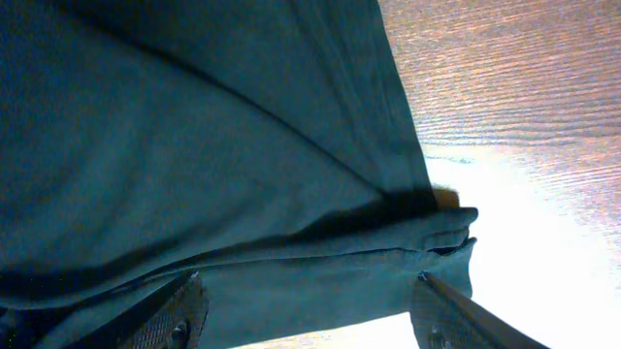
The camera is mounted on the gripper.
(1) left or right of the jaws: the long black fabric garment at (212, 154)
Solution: left
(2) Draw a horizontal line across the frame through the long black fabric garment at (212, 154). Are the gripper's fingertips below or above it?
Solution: below
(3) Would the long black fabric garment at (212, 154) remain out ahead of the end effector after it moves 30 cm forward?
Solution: no
